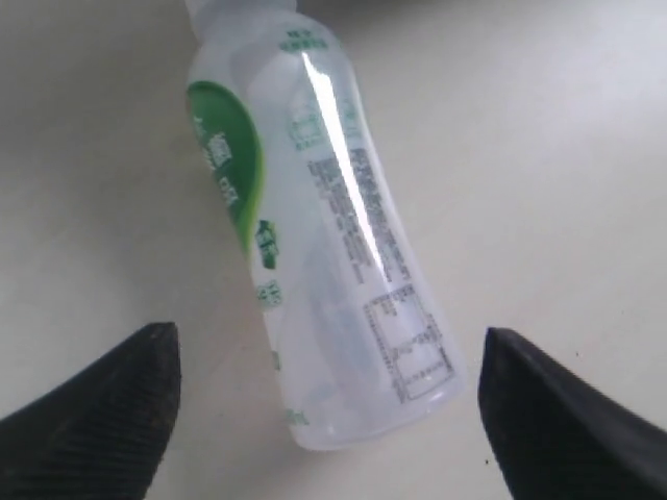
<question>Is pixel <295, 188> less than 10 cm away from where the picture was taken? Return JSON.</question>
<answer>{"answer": false}</answer>
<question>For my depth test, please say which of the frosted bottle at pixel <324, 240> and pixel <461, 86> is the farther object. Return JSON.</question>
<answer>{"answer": "pixel <461, 86>"}</answer>
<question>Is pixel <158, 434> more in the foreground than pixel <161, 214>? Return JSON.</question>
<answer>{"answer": true}</answer>
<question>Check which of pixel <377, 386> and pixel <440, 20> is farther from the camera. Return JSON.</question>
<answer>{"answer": "pixel <440, 20>"}</answer>
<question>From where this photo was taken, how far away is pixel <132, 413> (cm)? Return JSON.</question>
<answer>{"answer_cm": 9.4}</answer>
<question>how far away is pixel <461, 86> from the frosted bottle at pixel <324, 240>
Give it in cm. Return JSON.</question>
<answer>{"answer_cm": 12.8}</answer>
